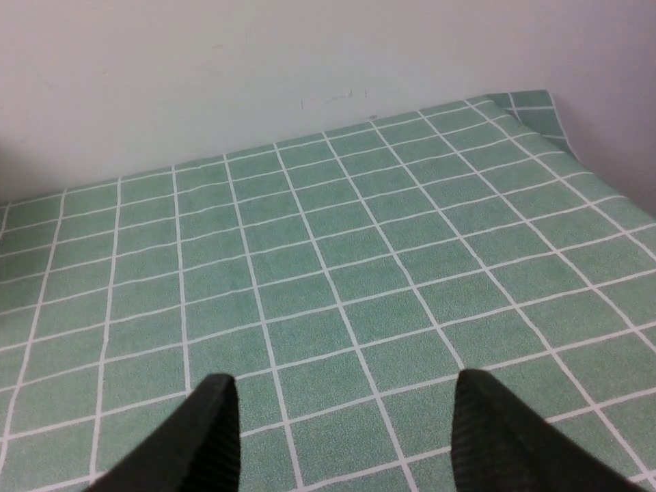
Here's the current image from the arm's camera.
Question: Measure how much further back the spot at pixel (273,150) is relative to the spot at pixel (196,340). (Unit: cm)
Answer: Around 21.4 centimetres.

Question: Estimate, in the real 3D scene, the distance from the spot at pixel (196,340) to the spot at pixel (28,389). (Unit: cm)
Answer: Around 9.8 centimetres.

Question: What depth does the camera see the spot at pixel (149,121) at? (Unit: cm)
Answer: Around 56.3 centimetres.

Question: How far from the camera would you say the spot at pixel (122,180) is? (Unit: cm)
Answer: Around 57.5 centimetres.

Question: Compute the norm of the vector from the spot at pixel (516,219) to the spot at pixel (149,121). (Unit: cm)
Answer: Around 33.2 centimetres.

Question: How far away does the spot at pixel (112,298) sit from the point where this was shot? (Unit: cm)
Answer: Around 42.3 centimetres.

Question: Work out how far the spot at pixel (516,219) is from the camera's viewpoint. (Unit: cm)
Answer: Around 44.3 centimetres.

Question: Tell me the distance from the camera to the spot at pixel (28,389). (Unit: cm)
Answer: Around 35.6 centimetres.

